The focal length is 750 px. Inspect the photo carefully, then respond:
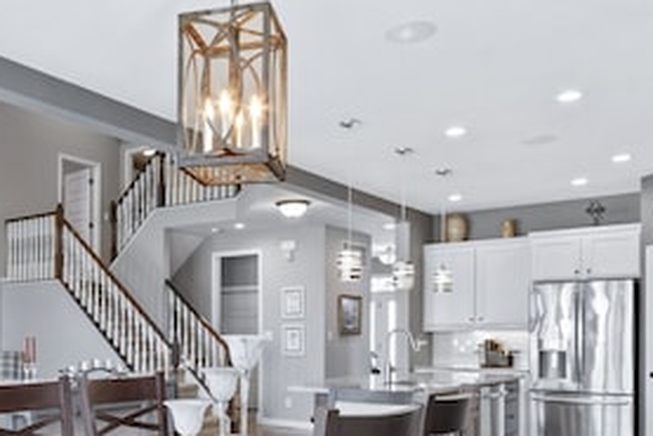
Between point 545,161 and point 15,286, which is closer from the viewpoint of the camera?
point 545,161

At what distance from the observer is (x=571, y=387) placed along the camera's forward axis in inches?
297

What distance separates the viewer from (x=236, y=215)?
27.9 feet

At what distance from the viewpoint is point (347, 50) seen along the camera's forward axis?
411cm

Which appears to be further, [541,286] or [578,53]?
[541,286]

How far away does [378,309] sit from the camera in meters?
10.5

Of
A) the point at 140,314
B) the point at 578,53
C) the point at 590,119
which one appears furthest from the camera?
the point at 140,314

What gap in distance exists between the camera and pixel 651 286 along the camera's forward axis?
719cm

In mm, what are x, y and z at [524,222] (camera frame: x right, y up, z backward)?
(2119, -106, -8900)

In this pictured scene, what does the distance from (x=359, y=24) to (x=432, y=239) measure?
5.73 m

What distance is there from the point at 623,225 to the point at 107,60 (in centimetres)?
573

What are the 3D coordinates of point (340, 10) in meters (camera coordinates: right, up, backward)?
(0.04, 0.91, -3.61)

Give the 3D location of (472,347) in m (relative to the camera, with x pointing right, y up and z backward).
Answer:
(1.65, -1.54, -9.01)

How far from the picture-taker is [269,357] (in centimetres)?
967

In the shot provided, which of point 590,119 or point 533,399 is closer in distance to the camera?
point 590,119

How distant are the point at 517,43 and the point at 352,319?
20.8ft

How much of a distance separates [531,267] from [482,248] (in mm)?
652

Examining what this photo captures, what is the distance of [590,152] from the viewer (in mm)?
6455

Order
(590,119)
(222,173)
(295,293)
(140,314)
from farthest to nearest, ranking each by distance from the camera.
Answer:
(295,293) > (140,314) > (590,119) > (222,173)

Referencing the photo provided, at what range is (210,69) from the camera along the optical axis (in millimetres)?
2229

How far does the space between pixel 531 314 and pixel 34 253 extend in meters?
5.51

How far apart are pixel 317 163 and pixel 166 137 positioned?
5.96 ft

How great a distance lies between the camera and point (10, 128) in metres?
9.09
